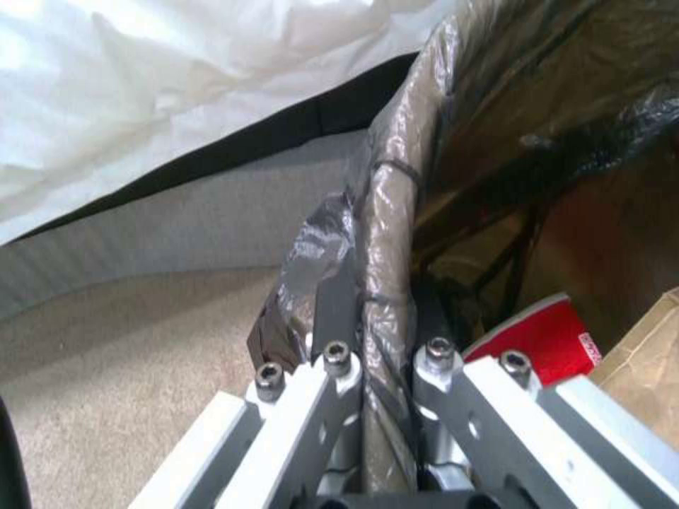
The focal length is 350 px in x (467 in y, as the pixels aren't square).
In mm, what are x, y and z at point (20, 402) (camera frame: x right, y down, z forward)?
(-540, 187, 582)

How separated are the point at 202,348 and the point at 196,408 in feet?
0.26

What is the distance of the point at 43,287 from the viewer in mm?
657

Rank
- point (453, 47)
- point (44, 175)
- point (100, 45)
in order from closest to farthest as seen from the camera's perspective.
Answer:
1. point (453, 47)
2. point (100, 45)
3. point (44, 175)

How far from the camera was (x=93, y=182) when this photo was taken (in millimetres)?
417

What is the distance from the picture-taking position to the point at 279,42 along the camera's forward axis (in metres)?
0.35

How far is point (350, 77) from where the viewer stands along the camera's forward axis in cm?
39.2

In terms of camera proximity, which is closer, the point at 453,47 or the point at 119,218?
the point at 453,47

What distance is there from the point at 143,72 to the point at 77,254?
0.42m

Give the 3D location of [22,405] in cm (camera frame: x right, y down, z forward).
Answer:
(-53.6, 19.0, 58.1)

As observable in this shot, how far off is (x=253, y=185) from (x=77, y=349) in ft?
1.37

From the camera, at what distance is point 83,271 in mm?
656

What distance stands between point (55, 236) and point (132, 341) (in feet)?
0.61

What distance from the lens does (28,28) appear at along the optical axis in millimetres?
294

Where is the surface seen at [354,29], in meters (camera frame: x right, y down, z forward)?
(0.016, -0.172, 0.349)

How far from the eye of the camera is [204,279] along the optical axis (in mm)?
666

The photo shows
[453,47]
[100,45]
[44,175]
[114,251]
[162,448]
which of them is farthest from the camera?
[114,251]

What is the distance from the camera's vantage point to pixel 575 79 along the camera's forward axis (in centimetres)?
19.6

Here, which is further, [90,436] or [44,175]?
[90,436]

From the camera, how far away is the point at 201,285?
660 mm

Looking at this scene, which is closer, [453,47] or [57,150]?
[453,47]

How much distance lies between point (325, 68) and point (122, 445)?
1.698 feet

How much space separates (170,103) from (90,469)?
0.44 m
